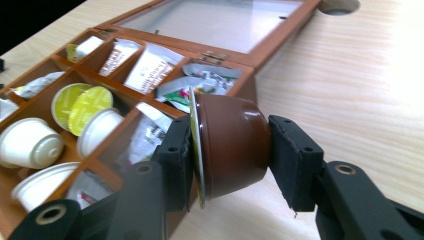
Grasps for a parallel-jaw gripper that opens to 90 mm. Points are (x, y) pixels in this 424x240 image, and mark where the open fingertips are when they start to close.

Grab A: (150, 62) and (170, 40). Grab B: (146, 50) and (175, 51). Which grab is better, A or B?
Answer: A

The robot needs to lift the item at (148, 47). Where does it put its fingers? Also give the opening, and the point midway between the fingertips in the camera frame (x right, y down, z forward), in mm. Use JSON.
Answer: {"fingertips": [[154, 59], [170, 44]], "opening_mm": 26, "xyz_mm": [-50, -69, 220]}

